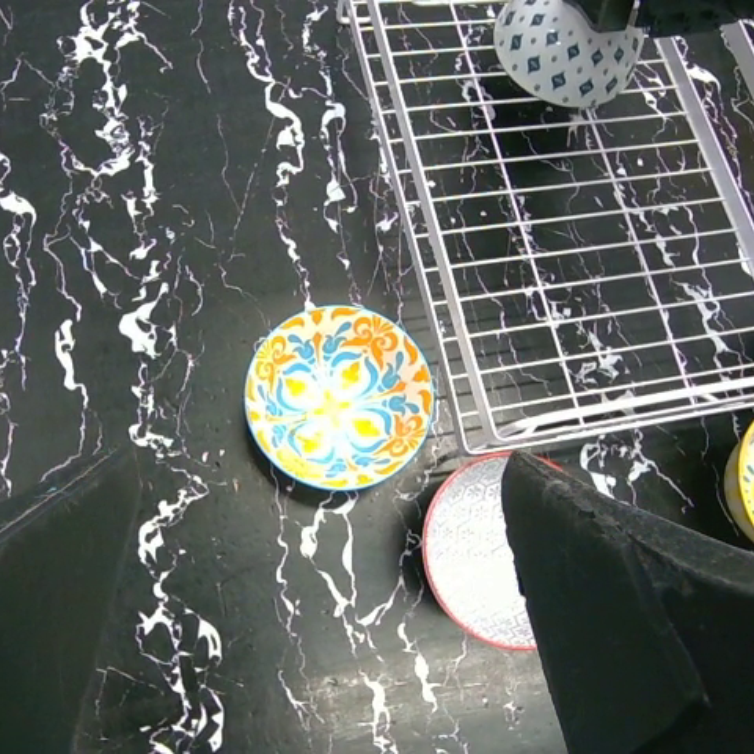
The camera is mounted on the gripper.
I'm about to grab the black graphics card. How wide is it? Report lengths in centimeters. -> Black graphics card not found.
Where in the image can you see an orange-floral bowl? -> (340, 398)
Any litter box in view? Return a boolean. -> False
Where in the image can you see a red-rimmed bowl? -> (478, 550)
